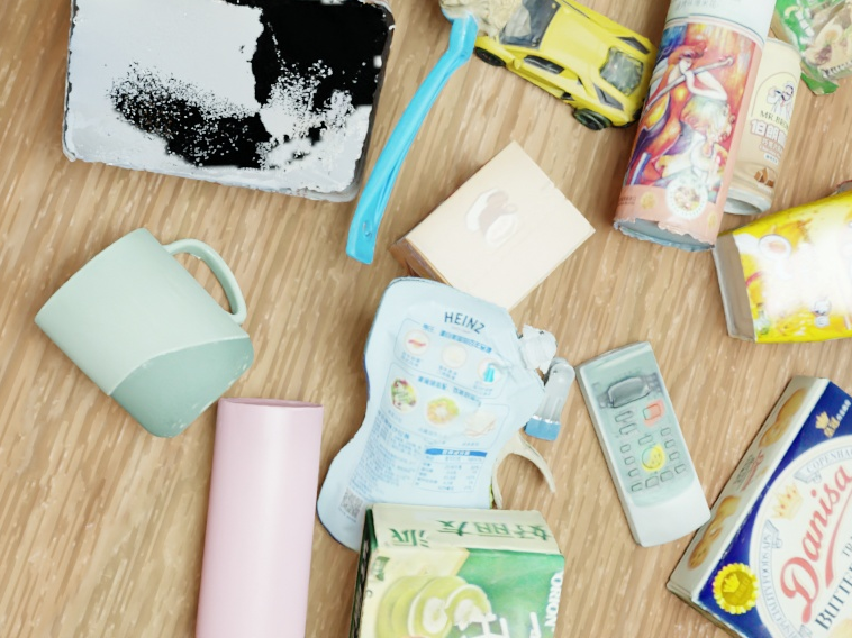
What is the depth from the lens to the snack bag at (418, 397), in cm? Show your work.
Edges: (441, 282), (352, 550)
Real size across the view ~ 17.2 cm
Apparent size = sqrt((441 - 352)**2 + (550 - 282)**2) = 282 px
Focal length ~ 1030 px
Distance = focal length * real size / apparent size = 1030 * 17.2 / 282 = 62.8 cm
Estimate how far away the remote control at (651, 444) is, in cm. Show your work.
Edges: (608, 351), (675, 540)
Real size across the view ~ 13.8 cm
Apparent size = sqrt((675 - 608)**2 + (540 - 351)**2) = 201 px
Distance = focal length * real size / apparent size = 1030 * 13.8 / 201 = 70.7 cm
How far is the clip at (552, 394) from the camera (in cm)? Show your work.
Edges: (569, 363), (537, 439)
Real size across the view ~ 5.6 cm
Apparent size = sqrt((569 - 537)**2 + (439 - 363)**2) = 82 px
Distance = focal length * real size / apparent size = 1030 * 5.6 / 82 = 70.3 cm
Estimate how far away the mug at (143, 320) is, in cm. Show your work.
Edges: (93, 256), (225, 393)
Real size across the view ~ 11.6 cm
Apparent size = sqrt((225 - 93)**2 + (393 - 256)**2) = 190 px
Distance = focal length * real size / apparent size = 1030 * 11.6 / 190 = 62.9 cm
